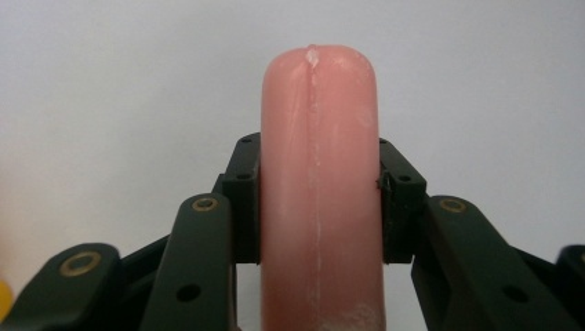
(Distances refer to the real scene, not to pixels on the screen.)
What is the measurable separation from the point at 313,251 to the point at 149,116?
14.9cm

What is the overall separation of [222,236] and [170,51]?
16.6 centimetres

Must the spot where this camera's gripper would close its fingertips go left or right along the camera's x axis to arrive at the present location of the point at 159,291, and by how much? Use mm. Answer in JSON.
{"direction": "left", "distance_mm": 28}

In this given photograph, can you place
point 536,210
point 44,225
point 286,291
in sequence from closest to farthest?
1. point 286,291
2. point 44,225
3. point 536,210

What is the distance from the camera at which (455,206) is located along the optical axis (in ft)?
0.250

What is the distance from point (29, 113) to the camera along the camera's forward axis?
0.176 metres

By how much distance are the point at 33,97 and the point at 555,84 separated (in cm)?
33.7

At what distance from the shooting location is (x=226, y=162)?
17.8 cm

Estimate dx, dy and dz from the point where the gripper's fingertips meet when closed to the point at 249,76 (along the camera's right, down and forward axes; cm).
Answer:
(-3.2, -5.2, 8.3)

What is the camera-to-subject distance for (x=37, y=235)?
0.532ft

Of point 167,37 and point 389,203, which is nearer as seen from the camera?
point 389,203

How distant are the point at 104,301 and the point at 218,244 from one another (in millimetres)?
22

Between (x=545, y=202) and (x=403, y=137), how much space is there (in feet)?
0.323

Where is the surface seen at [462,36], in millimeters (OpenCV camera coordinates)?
(118, -90, 207)

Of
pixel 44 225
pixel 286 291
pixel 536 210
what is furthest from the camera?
pixel 536 210

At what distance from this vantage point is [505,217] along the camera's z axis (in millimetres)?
183

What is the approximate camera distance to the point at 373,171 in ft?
0.264

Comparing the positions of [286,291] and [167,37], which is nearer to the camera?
[286,291]

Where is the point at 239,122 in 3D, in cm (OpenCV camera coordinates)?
(-3.3, -2.7, 18.4)

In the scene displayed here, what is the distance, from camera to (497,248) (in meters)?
0.061

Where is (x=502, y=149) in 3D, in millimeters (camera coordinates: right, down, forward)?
(136, -10, 192)

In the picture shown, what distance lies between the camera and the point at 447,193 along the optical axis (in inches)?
7.24

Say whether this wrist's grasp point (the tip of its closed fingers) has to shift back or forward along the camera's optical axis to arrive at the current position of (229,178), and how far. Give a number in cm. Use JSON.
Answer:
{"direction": "back", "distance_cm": 2.8}

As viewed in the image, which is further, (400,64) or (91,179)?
(400,64)

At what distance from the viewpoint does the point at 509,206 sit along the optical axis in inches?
7.29

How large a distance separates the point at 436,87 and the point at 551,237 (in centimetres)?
11.6

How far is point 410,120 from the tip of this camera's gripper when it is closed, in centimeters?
11.3
